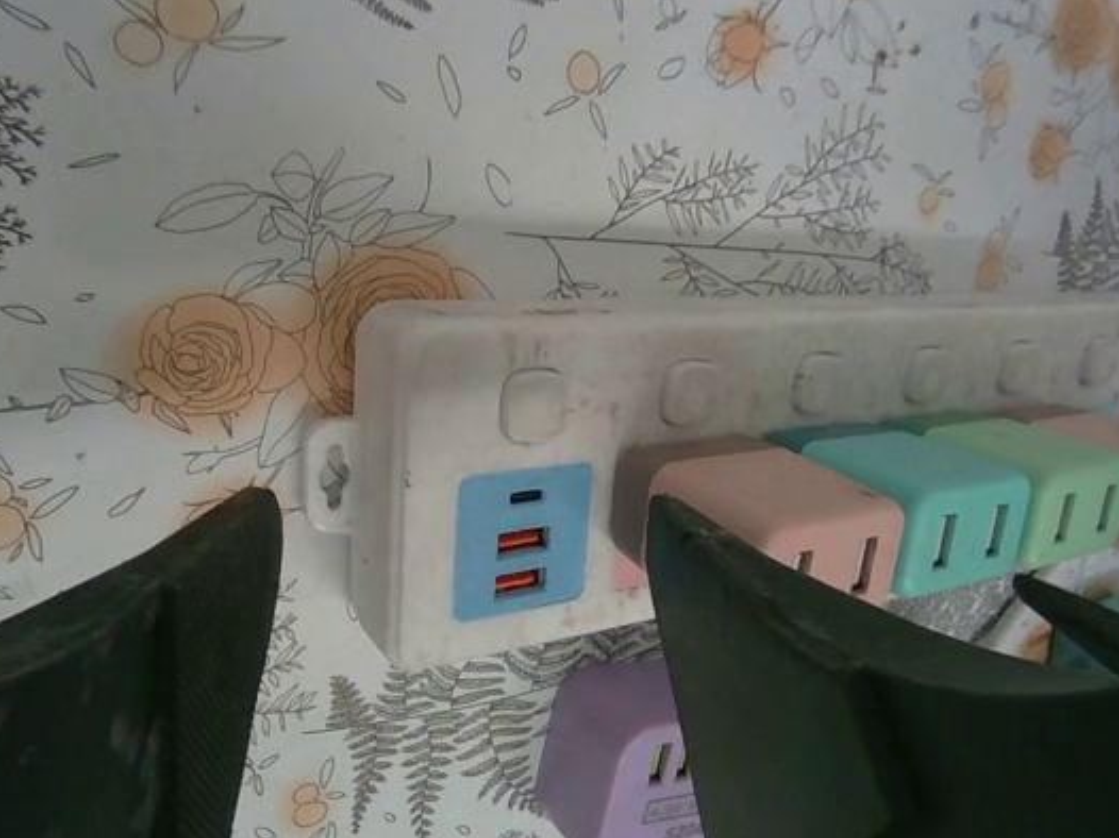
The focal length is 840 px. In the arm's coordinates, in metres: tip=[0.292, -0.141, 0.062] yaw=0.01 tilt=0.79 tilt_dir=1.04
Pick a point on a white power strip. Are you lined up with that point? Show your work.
White power strip: pixel (473, 390)
Where the gripper would land if lowered vertically: (413, 477)
Error right in the image ≈ 0.013 m
Error up in the image ≈ 0.017 m
Image right, in the arm's axes = (cos(yaw), sin(yaw)) = (cos(0.01), sin(0.01)) = (1.000, 0.010)
Image up, in the arm's axes = (-sin(yaw), cos(yaw)) = (-0.010, 1.000)
Move = error right * image right + error up * image up = 0.013 * (1.000, 0.010) + 0.017 * (-0.010, 1.000) = (0.013, 0.017) m
Target = tip + move = (0.292, -0.141) + (0.013, 0.017) = (0.305, -0.124) m
Distance to move = sqrt(0.013^2 + 0.017^2) = 0.021 m
Lined up (within 0.02 m)? 0.021 >= 0.02, so no
